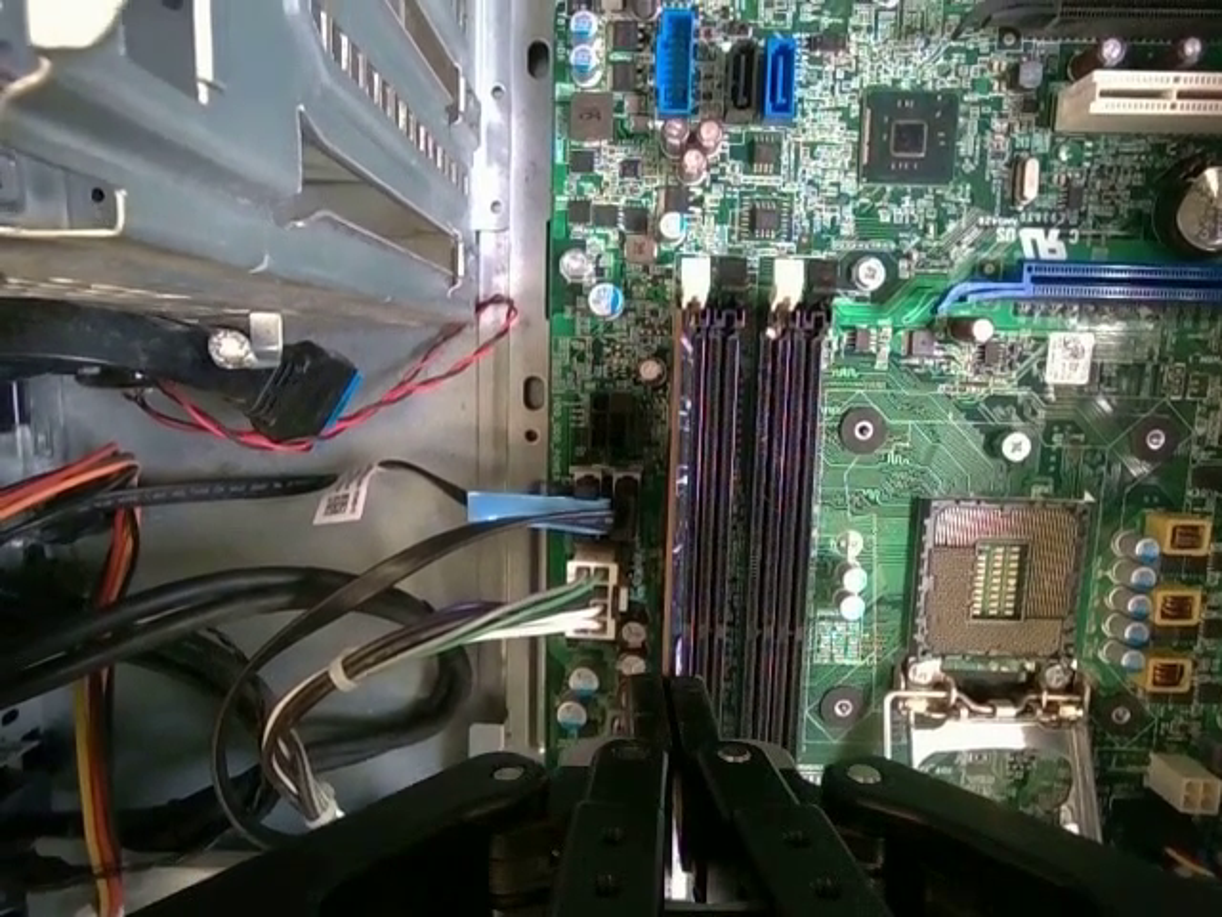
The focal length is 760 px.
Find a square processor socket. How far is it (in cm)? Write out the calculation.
Location: (999, 583)
Edges: (920, 576), (1078, 580)
Size in the image = sqrt((1078 - 920)**2 + (580 - 576)**2) = 158 px
True size ~ 4.2 cm
Depth = focal length * true size / size in the image = 760 * 4.2 / 158 = 20.2 cm
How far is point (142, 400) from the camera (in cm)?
18.9
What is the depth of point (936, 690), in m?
0.198
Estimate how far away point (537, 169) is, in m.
0.195
